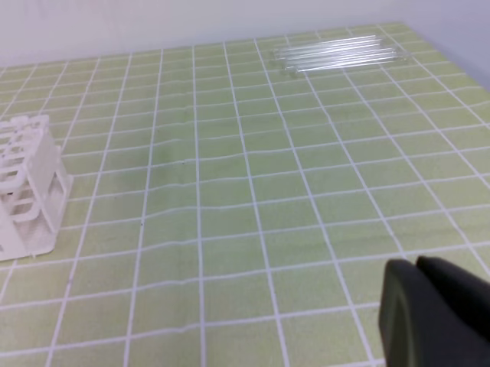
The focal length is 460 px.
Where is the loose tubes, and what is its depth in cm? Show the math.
Location: (337, 53)
Endpoints: (277, 61), (394, 47)
Span in the image = √((394 − 277)² + (61 − 47)²) = 118 px
Actual span ≈ 16.1 cm
Depth = focal length × actual span ÷ span in the image = 460 × 16.1 ÷ 118 = 62.8 cm
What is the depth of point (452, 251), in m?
0.329
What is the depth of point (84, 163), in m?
0.466
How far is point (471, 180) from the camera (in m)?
0.392
